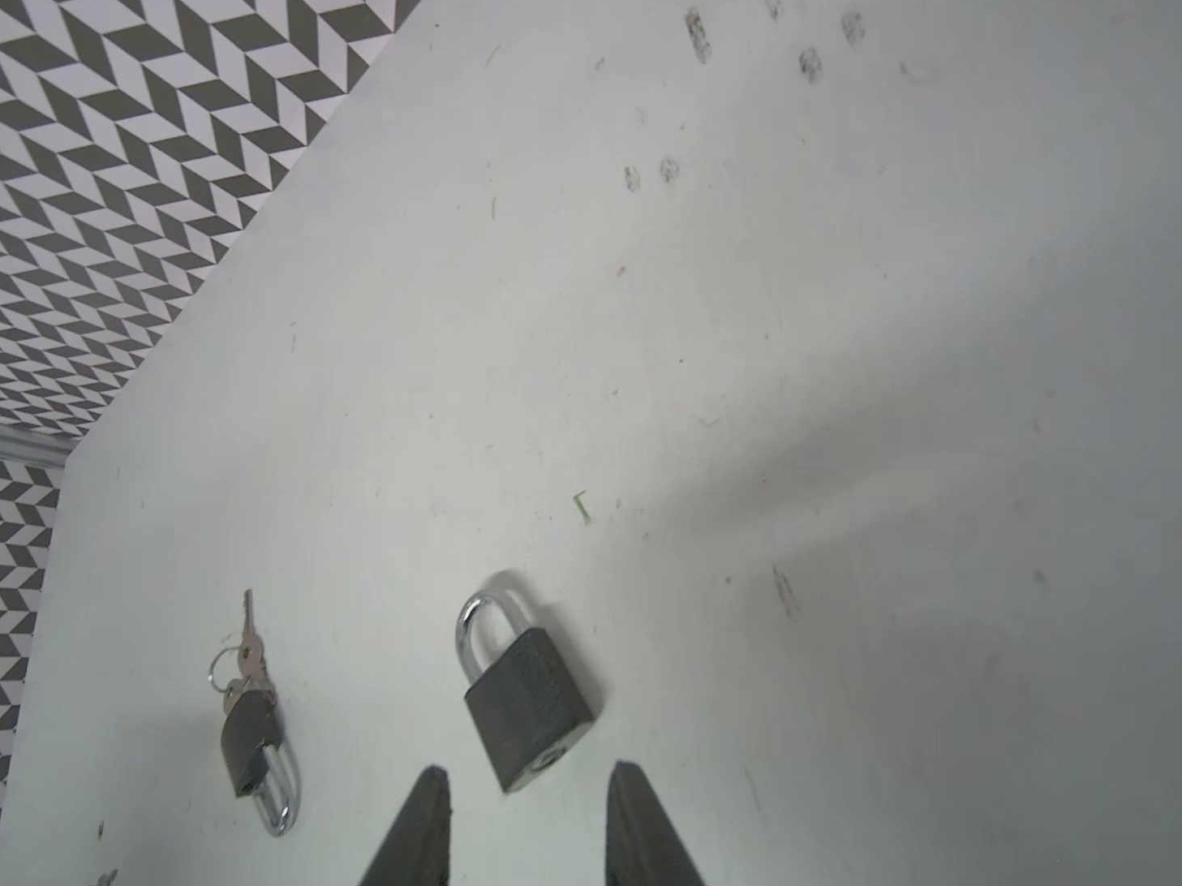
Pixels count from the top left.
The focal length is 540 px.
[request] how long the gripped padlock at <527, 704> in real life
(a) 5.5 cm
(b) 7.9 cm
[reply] a
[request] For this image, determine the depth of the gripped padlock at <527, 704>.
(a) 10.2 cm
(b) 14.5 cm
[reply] b
